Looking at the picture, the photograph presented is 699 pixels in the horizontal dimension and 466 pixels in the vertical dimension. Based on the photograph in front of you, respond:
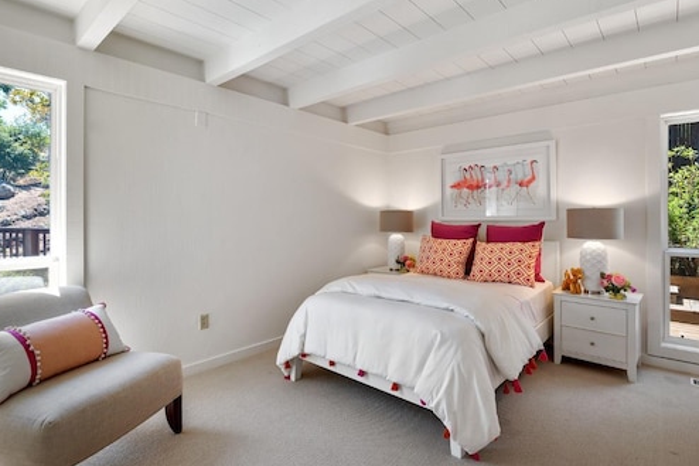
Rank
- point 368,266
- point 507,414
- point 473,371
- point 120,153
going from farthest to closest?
point 368,266, point 120,153, point 507,414, point 473,371

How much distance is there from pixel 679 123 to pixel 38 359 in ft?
14.6

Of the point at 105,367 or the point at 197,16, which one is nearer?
the point at 105,367

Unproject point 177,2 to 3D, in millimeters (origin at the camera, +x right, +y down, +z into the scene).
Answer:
(-1002, -1372, 2281)

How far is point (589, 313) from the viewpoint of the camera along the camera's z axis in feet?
8.98

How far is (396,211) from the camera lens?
4.21m

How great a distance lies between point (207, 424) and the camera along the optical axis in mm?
2345

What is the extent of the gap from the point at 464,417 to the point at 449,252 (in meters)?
1.84

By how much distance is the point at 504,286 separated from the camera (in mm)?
2884

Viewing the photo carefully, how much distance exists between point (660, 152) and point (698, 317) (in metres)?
1.37

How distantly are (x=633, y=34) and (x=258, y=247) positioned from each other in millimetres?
3299

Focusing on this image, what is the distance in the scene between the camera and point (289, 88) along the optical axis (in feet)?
12.1

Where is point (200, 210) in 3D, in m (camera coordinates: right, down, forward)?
(-1.17, -0.19, 3.10)

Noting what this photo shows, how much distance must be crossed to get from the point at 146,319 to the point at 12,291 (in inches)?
29.4

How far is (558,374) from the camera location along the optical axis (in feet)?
9.06

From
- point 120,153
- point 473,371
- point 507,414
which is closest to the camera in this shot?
point 473,371

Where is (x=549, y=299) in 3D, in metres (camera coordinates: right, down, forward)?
(1.75, 0.58, 3.08)

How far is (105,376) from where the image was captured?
1925 millimetres

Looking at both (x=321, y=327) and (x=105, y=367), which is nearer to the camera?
(x=105, y=367)

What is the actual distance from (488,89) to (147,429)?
343 cm

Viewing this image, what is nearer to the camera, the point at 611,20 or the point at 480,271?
the point at 611,20

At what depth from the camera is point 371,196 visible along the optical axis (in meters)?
4.49

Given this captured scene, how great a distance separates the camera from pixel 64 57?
2479 mm
